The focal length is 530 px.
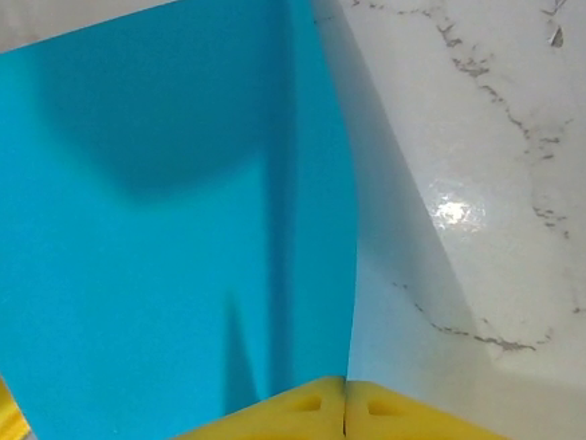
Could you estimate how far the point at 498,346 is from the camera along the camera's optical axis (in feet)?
0.28

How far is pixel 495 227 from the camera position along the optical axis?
0.280 feet

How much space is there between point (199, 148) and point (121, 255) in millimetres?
34

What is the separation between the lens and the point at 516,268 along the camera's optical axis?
8.3 centimetres

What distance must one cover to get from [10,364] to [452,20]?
0.463 feet

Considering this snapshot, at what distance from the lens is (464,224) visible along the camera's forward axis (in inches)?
3.52

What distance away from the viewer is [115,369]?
0.14 meters

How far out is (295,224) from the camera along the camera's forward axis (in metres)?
0.12

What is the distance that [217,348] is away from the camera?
0.425ft

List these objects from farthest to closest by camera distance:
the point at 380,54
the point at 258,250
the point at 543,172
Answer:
1. the point at 258,250
2. the point at 380,54
3. the point at 543,172

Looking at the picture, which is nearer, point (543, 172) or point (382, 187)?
point (543, 172)

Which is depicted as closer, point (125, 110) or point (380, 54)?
point (380, 54)

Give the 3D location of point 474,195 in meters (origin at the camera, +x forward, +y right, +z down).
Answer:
(0.088, 0.031, -0.004)

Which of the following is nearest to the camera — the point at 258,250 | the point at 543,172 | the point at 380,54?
the point at 543,172

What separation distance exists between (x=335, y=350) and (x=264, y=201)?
0.04 metres

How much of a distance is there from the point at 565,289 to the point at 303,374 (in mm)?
59

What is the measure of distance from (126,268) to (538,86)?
0.337 feet

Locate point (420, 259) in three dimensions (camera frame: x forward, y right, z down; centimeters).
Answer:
(9.7, 2.4, 0.7)

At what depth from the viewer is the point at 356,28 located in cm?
10.5

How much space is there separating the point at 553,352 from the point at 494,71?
46 millimetres

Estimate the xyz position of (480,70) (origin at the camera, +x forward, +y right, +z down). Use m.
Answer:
(0.086, 0.032, -0.025)

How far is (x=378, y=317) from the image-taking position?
0.342 ft
